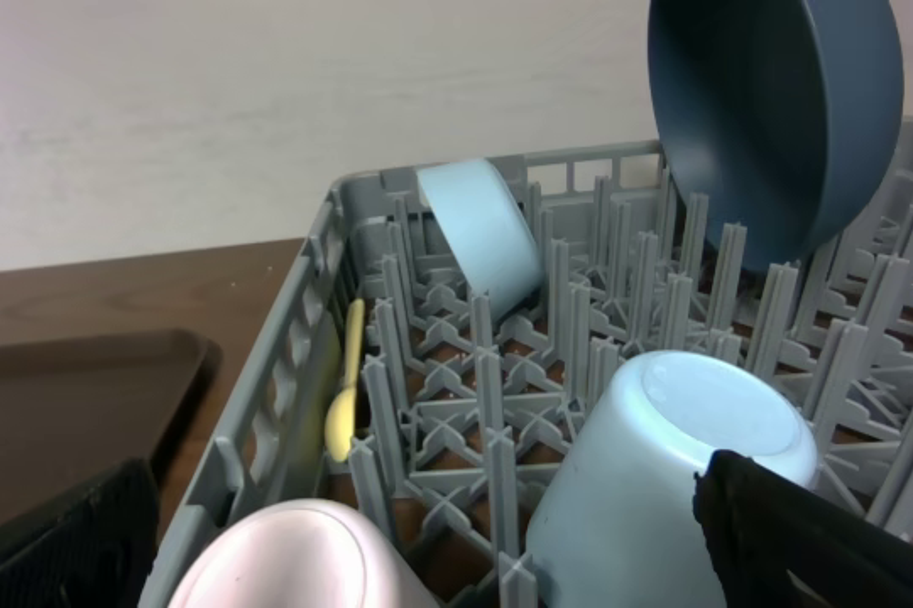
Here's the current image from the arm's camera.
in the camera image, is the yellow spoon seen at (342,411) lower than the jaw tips No.
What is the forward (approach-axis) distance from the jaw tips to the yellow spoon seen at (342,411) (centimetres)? About 19.2 centimetres.
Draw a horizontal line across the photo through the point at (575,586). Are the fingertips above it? Yes.
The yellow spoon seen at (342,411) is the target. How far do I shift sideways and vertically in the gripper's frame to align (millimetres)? Left: 45 millimetres / down: 119 millimetres.
